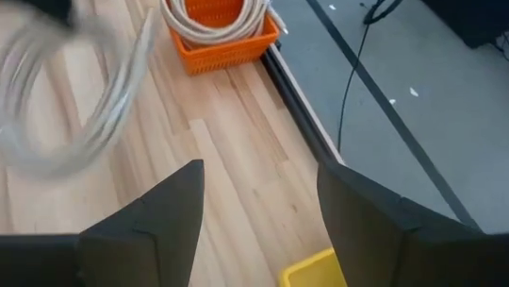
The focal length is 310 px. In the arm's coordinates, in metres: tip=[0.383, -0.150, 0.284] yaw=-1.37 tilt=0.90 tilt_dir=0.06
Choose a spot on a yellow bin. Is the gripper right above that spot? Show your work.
Yellow bin: at (316, 272)
Where the gripper would land: (202, 260)
Error right in the picture ≈ 0.126 m
Error up in the picture ≈ -0.014 m
Picture right, in the arm's axes = (cos(yaw), sin(yaw)) = (cos(-1.37), sin(-1.37)) = (0.199, -0.980)
Picture up, in the arm's axes = (-sin(yaw), cos(yaw)) = (0.980, 0.199)
Move = error right × picture right + error up × picture up = 0.126 × (0.199, -0.980) + (-0.014) × (0.980, 0.199) = (0.011, -0.126) m
New position = tip + move = (0.383, -0.150) + (0.011, -0.126) = (0.394, -0.276) m
Length of the move = √(0.011² + (-0.126)²) = 0.126 m
Lined up (within 0.02 m)? 0.126 ≥ 0.02, so no
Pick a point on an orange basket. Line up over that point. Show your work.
Orange basket: at (213, 5)
Where the gripper would land: (202, 260)
Error right in the picture ≈ -0.009 m (measured in the arm's xy plane; from this camera angle, the point appears right of the landing spot)
Error up in the picture ≈ 0.363 m
Picture right, in the arm's axes = (cos(yaw), sin(yaw)) = (cos(-1.37), sin(-1.37)) = (0.199, -0.980)
Picture up, in the arm's axes = (-sin(yaw), cos(yaw)) = (0.980, 0.199)
Move = error right × picture right + error up × picture up = -0.009 × (0.199, -0.980) + 0.363 × (0.980, 0.199) = (0.354, 0.081) m
New position = tip + move = (0.383, -0.150) + (0.354, 0.081) = (0.737, -0.069) m
Length of the move = √(0.354² + 0.081²) = 0.363 m
Already lined up (within 0.02 m)? 0.363 ≥ 0.02, so no
